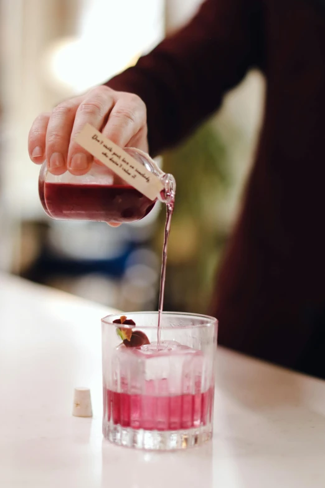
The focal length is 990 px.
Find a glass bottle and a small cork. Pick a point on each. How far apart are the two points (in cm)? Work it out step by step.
Glass bottle: at (101, 194), depth ~ 73.9 cm
Small cork: at (82, 403), depth ~ 74.9 cm
Difference across the image ~ 15.8 cm
Depth difference = 74.9 - 73.9 = 1.0 cm
Total distance = sqrt(difference across the image**2 + depth difference**2) = sqrt(15.8**2 + 1.0**2) = 15.8 cm
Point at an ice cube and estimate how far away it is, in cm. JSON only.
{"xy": [157, 369], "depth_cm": 67.6}
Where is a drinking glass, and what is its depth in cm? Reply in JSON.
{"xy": [159, 380], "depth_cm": 67.6}
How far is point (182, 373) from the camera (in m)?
0.68
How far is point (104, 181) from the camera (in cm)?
73.4
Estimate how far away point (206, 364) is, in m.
0.70
